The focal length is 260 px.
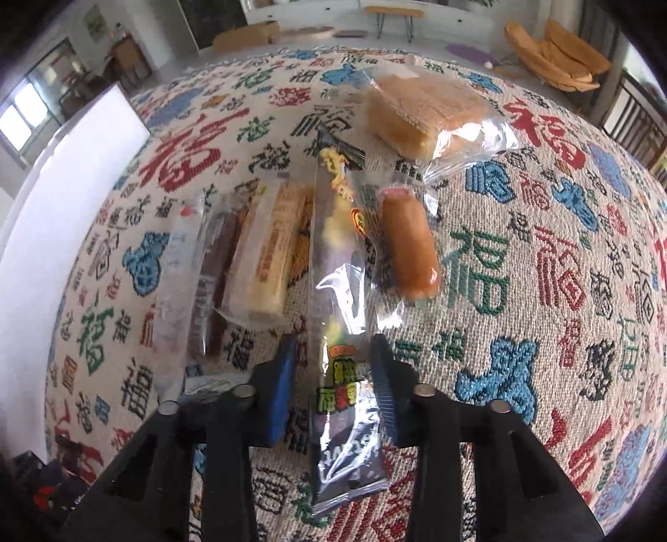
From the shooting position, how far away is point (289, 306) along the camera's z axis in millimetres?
139

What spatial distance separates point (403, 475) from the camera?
9.8 centimetres

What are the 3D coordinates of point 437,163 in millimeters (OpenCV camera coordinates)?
(68, -72, 143)

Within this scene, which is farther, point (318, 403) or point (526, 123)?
point (526, 123)

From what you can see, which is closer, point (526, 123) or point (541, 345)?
point (541, 345)

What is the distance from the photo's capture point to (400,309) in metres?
0.13

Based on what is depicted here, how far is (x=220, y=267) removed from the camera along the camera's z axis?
0.465ft

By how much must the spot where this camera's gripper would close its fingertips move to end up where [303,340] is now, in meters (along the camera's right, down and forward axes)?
(-0.015, -0.003, 0.002)

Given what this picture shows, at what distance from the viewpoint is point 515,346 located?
11.5 cm

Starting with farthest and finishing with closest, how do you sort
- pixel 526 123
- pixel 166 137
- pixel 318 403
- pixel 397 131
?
pixel 166 137, pixel 526 123, pixel 397 131, pixel 318 403

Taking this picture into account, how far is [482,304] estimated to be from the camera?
4.98 inches

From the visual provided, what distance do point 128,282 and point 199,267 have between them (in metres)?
0.08

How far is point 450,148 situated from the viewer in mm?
129

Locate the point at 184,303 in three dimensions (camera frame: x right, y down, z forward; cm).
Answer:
(-9.4, 1.7, 14.7)

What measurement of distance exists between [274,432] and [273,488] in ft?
0.25

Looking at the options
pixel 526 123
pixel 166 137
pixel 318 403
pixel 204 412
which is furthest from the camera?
pixel 166 137

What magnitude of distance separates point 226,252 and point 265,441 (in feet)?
0.37

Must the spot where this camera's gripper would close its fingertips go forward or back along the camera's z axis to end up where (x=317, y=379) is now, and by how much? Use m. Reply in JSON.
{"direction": "back", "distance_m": 0.027}

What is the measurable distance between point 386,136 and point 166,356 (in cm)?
21.3

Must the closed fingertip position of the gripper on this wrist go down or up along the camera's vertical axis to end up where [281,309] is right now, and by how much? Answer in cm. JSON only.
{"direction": "up", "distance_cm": 1.9}

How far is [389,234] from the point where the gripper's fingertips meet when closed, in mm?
65

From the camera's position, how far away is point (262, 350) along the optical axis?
13.2cm

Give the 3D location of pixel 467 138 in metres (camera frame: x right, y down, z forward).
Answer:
(0.086, -0.086, 0.128)

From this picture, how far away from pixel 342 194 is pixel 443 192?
0.08m

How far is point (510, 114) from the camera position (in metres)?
0.19

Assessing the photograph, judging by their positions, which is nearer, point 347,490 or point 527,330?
point 347,490

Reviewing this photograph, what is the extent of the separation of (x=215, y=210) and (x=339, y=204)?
9.5 centimetres
